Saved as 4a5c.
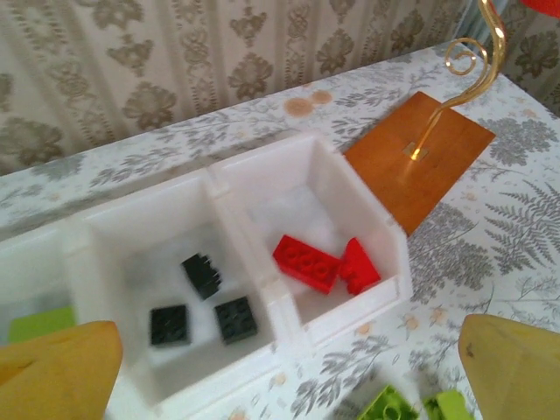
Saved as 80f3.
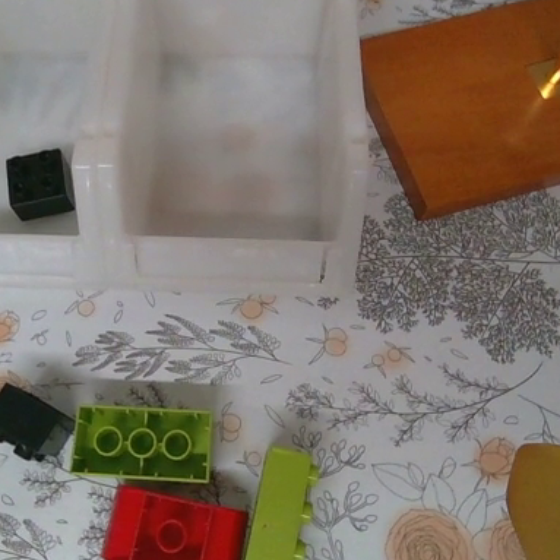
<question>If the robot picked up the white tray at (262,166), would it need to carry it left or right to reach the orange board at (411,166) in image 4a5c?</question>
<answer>right</answer>
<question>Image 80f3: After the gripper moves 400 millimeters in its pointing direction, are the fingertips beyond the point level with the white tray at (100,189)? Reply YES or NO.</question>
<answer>YES</answer>
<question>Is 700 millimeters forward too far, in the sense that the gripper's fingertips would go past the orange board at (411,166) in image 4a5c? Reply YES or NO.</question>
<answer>YES</answer>
